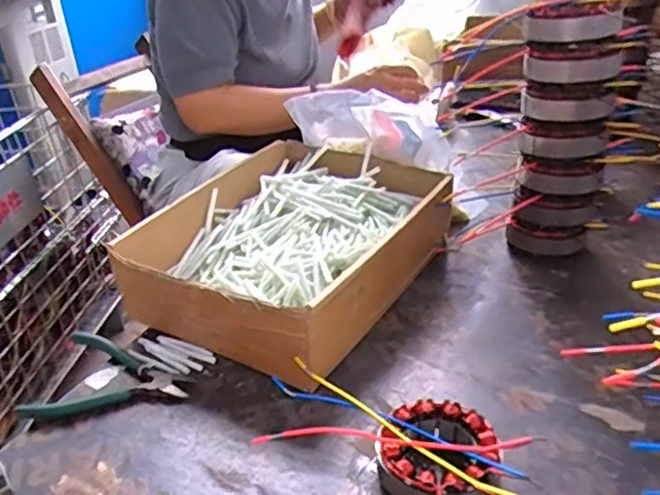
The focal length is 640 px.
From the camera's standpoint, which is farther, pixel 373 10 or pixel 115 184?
pixel 115 184

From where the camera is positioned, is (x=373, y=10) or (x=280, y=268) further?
(x=373, y=10)

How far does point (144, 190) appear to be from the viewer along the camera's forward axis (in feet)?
3.925

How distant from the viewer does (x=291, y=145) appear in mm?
822

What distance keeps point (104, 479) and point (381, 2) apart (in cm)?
93.6

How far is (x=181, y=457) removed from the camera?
19.86 inches

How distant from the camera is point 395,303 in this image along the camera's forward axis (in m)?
0.675

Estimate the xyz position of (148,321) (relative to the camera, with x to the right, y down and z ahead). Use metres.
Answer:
(-0.187, 0.076, 0.646)

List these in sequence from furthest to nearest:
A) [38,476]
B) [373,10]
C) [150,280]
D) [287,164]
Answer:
1. [373,10]
2. [287,164]
3. [150,280]
4. [38,476]

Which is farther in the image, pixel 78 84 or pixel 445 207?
pixel 78 84

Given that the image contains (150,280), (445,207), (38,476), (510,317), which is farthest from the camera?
(445,207)

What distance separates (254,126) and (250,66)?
9.5 centimetres

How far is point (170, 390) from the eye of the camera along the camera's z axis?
55.9 centimetres

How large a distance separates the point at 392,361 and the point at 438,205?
0.193m

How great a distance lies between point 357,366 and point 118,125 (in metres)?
0.835

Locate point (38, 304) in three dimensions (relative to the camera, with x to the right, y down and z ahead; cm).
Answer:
(-56.4, 11.1, 120.6)

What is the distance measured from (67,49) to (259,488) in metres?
1.804

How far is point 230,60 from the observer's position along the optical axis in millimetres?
995

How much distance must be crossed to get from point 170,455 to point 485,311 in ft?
1.111

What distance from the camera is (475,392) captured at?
0.557 metres

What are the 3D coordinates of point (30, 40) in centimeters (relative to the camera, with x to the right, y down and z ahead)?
(-87.0, -60.2, 181.5)

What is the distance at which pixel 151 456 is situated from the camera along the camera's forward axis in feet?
1.665

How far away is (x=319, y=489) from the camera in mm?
476
